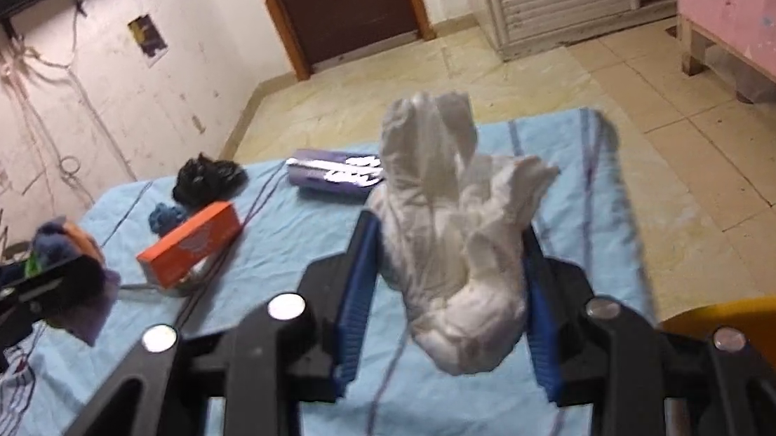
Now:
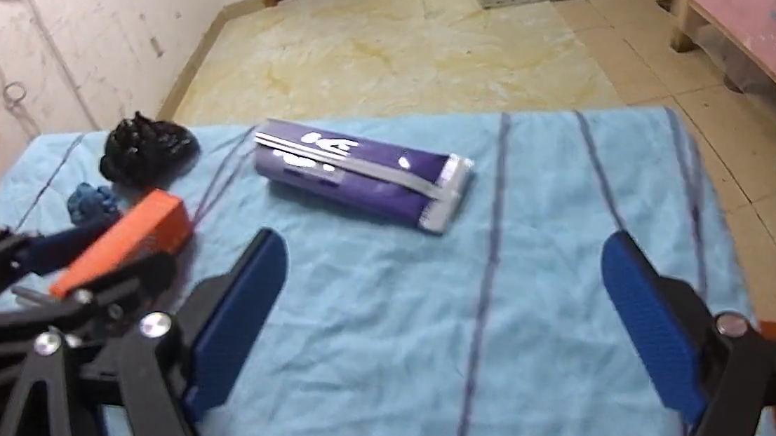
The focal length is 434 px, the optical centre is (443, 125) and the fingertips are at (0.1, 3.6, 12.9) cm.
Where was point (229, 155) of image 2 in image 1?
[269, 178]
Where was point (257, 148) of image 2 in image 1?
[289, 168]
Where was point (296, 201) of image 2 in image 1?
[318, 198]
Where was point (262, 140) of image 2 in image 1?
[293, 162]
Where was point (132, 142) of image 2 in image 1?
[198, 173]
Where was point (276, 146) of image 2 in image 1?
[303, 165]
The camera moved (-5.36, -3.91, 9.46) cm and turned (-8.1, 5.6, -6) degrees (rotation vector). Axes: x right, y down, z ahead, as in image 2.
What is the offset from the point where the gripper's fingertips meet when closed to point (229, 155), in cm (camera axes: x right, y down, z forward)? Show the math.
In image 1: (269, 178)
Lens distortion: noticeable, but triangulation still works here
Corrected for the turn = (269, 178) rotated by (8.1, -5.6, 6) degrees = (217, 96)
Disparity in y = 96 − 155 = -59 px
Pixels from centre = 96 − 125 = -29 px
Depth = (focal length × move down − pixels from centre × move ahead) / disparity = (434 × (-3.91) − (-29) × 9.46) / (-59) = (-1696.94 − (-274.34)) / (-59) = -1422.6 / (-59) = 24.1 cm
Right of the camera ≈ -13.0 cm
Down from the camera ≈ 1.8 cm
Offset = (right, down, depth) − fingertips = (-13.0, 1.8, 24.1) − (0.1, 3.6, 12.9) = (-13.1, -1.8, 11.2) cm
Between the fingers? no
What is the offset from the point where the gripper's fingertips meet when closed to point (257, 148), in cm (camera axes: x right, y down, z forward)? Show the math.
In image 1: (289, 168)
Lens distortion: small
Corrected for the turn = (289, 168) rotated by (8.1, -5.6, 6) degrees = (239, 88)
Disparity in y = 88 − 148 = -60 px
Pixels from centre = 88 − 125 = -37 px
Depth = (focal length × move down − pixels from centre × move ahead) / disparity = (434 × (-3.91) − (-37) × 9.46) / (-60) = (-1696.94 − (-350.02)) / (-60) = -1346.92 / (-60) = 22.4 cm
Right of the camera ≈ -10.4 cm
Down from the camera ≈ 1.3 cm
Offset = (right, down, depth) − fingertips = (-10.4, 1.3, 22.4) − (0.1, 3.6, 12.9) = (-10.5, -2.3, 9.5) cm
Between the fingers? no
